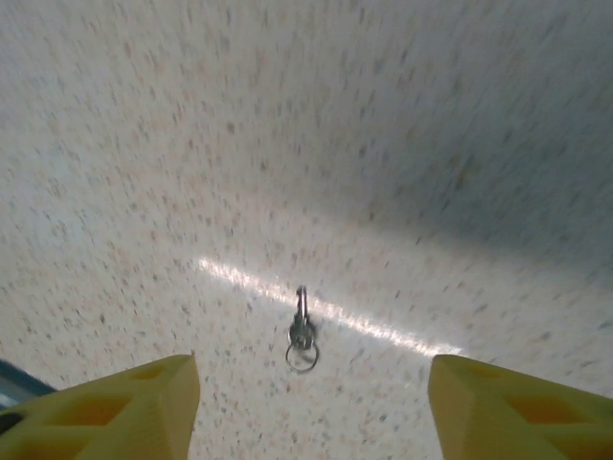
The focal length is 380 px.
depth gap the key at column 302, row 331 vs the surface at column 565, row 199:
1.6 in.
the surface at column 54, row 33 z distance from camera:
7.6 in.
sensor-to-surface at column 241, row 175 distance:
6.9 in.
